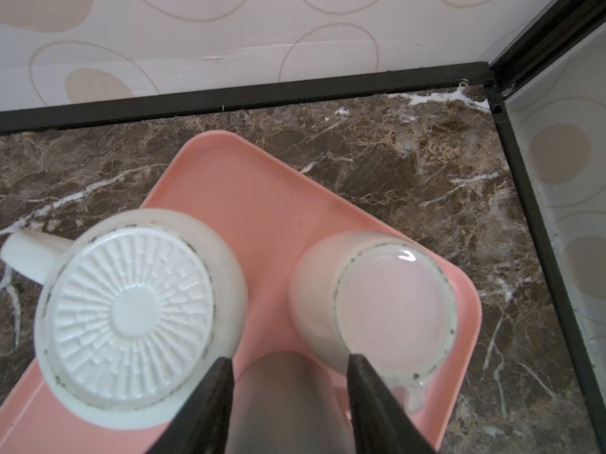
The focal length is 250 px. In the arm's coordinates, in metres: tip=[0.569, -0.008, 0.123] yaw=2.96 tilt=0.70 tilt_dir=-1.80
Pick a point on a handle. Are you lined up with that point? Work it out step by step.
Handle: pixel (32, 249)
Going straight down, the gripper lands at: (283, 328)
Error right in the picture ≈ -0.123 m
Error up in the picture ≈ 0.045 m
Picture right, in the arm's axes = (cos(yaw), sin(yaw)) = (cos(2.96), sin(2.96)) = (-0.984, 0.181)
Picture up, in the arm's axes = (-sin(yaw), cos(yaw)) = (-0.181, -0.984)
Move = error right × picture right + error up × picture up = -0.123 × (-0.984, 0.181) + 0.045 × (-0.181, -0.984) = (0.113, -0.067) m
Target = tip + move = (0.569, -0.008) + (0.113, -0.067) = (0.682, -0.075) m
Distance to move = √(0.113² + (-0.067)²) = 0.131 m
Lined up (within 0.02 m)? 0.131 ≥ 0.02, so no
